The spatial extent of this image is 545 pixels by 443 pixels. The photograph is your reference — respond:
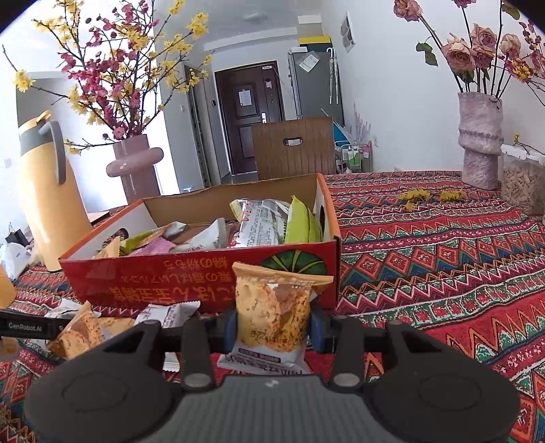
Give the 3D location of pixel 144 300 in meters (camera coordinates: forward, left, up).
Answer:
(0.233, 0.132, -0.056)

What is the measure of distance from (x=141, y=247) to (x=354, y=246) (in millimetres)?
278

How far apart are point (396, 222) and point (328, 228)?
0.175 m

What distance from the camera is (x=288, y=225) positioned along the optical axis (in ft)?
0.881

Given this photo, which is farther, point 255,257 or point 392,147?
point 392,147

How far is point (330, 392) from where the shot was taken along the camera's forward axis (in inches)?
2.03

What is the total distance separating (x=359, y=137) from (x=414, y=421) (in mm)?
2446

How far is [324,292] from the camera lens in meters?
0.202

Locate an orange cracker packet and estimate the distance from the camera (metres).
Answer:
(273, 307), 0.119 metres

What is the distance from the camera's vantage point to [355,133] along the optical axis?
222.8 cm

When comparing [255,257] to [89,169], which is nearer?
[255,257]

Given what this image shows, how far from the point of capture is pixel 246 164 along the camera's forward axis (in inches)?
179.99

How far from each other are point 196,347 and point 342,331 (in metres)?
0.050

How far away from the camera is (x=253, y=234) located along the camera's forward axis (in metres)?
0.246

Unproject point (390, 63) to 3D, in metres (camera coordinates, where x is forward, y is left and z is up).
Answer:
(1.049, -0.671, 1.037)

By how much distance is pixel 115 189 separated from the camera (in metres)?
2.692

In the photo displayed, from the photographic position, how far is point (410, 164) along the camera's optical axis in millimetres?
1163

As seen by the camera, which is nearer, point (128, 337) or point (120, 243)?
point (128, 337)
